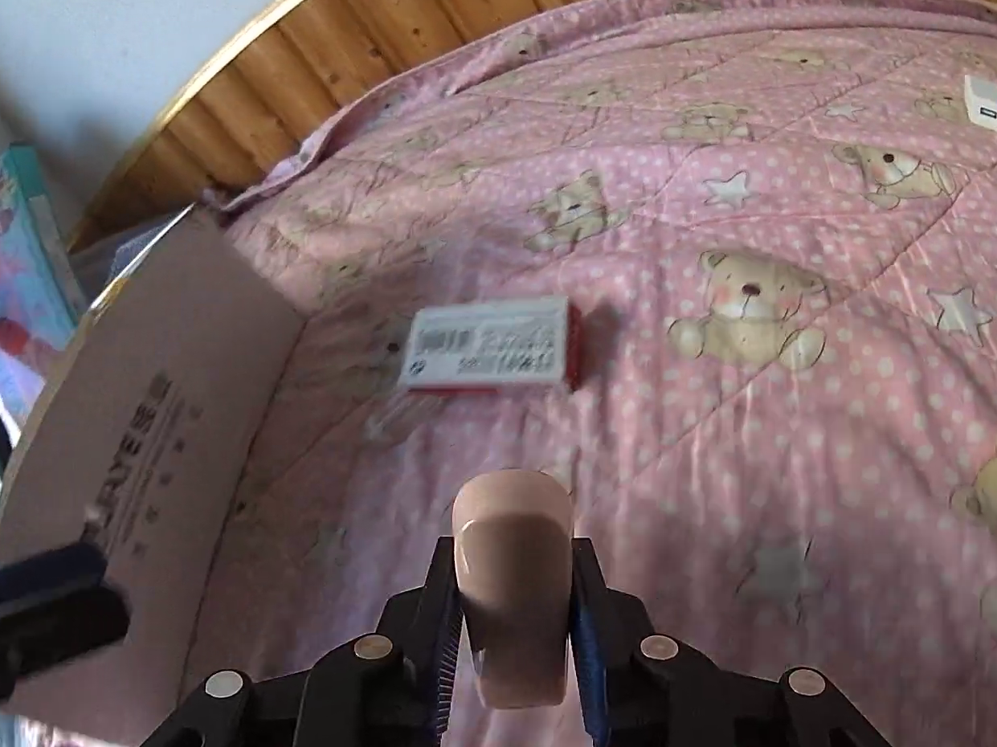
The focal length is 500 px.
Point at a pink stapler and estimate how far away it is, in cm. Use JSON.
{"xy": [512, 576], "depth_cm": 9.6}
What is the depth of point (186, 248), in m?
0.235
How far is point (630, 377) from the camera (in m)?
0.180
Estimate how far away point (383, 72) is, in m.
0.451
